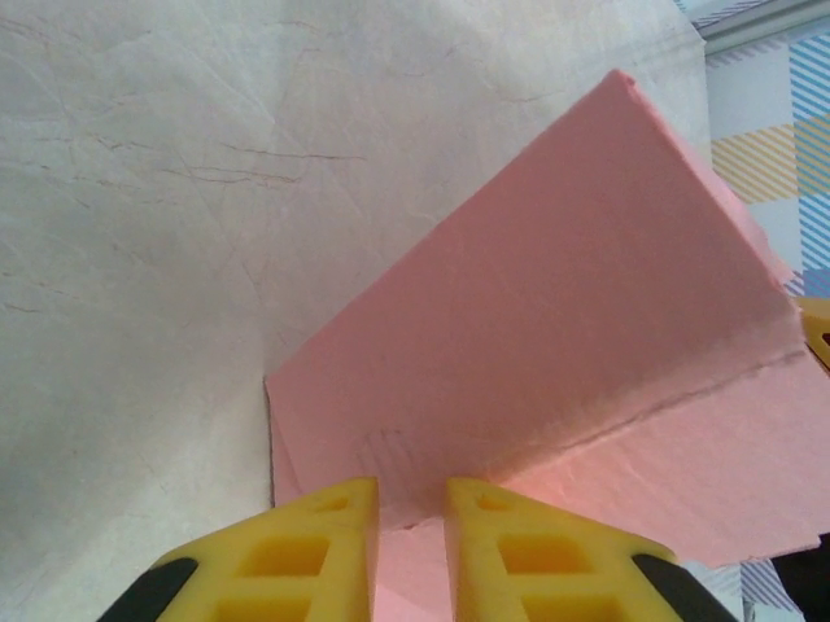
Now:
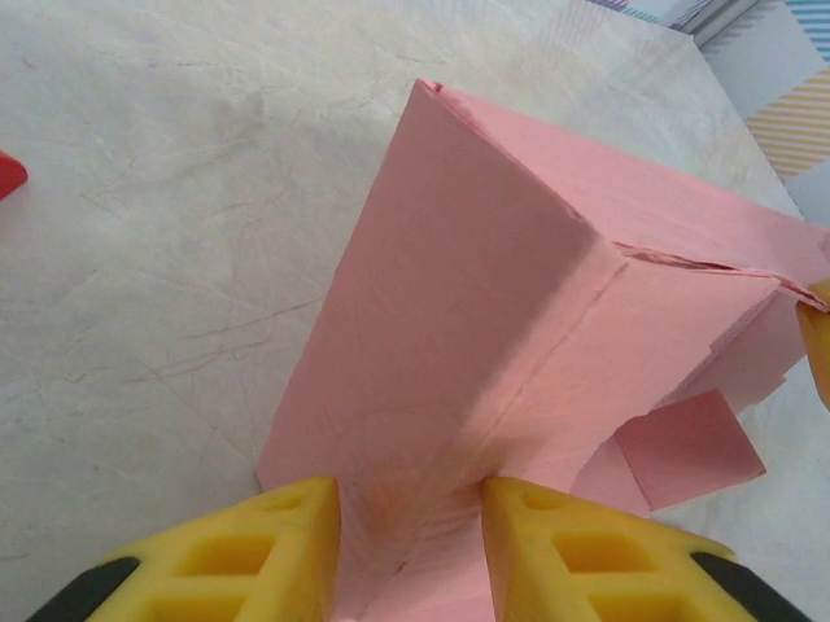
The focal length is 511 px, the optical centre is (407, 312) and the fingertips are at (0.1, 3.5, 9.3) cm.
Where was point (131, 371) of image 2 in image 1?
[167, 159]
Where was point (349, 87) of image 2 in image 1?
out of view
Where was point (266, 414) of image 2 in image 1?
[281, 254]
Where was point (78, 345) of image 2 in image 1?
[119, 108]
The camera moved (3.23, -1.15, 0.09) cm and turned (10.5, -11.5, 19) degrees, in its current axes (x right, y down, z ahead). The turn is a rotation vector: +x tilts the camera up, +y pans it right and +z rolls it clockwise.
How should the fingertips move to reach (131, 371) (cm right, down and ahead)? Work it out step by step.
Same point in image 1: (167, 159)
Lens distortion: small
Without the rotation = (167, 159) rotated by (-10.5, 11.5, -19) degrees = (268, 324)
Parallax in x = 268 - 131 = 137 px
Pixels from centre = 268 - 407 = -139 px
Depth = (focal length × move right - pixels from centre × move ahead) / parallax = (511 × 3.23 - (-139) × 0.09) / 137 = (1650.53 - (-12.51)) / 137 = 1663.04 / 137 = 12.1 cm
Right of the camera = (x - centre x) × depth / focal length = (131 - 407) × 12.1 / 511 = -6.5 cm
Down from the camera = (y - centre y) × depth / focal length = (371 - 312) × 12.1 / 511 = 1.4 cm
From the fingertips = (right, down, depth) - fingertips = (-6.5, 1.4, 12.1) - (0.1, 3.5, 9.3) = (-6.6, -2.1, 2.8) cm
Would closing now pinch that exact spot? no
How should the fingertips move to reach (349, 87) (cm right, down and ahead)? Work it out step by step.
Same point in image 1: out of view, so can't triangulate
Depth by eye ≈ 20.8 cm
Right of the camera = (x - centre x) × depth / focal length = (349 - 407) × 20.8 / 511 = -2.4 cm
Down from the camera = (y - centre y) × depth / focal length = (87 - 312) × 20.8 / 511 = -9.2 cm
From the fingertips = (right, down, depth) - fingertips = (-2.4, -9.2, 20.8) - (0.1, 3.5, 9.3) = (-2.5, -12.7, 11.5) cm
Would closing now pinch that exact spot? no
